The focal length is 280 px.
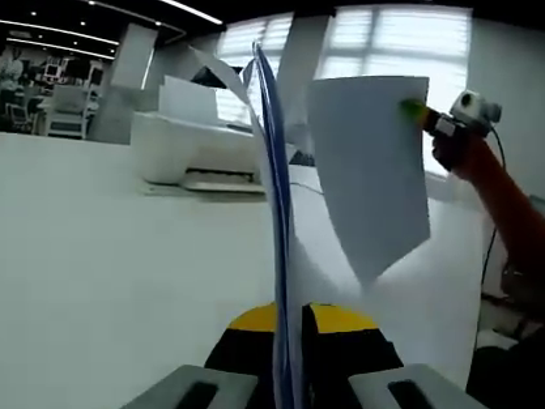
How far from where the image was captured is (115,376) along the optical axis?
0.136 m

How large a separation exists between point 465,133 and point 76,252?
57.6 centimetres

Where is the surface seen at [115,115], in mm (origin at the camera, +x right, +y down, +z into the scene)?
(-849, -443, 1243)

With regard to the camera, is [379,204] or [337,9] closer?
[379,204]

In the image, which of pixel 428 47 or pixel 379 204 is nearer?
pixel 379 204

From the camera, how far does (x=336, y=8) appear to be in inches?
107.77

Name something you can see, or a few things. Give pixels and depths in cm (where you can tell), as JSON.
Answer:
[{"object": "white bench", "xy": [43, 254]}, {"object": "single sheet", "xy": [373, 169], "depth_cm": 37.9}]

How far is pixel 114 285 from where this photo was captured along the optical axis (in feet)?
0.752

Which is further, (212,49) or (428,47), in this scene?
(212,49)

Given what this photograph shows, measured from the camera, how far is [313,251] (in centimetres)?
44.2

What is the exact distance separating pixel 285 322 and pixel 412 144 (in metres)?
0.384

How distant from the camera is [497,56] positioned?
162.3 centimetres

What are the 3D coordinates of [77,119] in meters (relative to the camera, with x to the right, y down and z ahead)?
(-2.029, -0.790, 2.212)

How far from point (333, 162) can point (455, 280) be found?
31.6cm

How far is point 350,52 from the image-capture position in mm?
2683

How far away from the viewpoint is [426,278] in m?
0.403

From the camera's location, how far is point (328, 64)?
2881 mm

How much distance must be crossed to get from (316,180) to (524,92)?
2182 mm
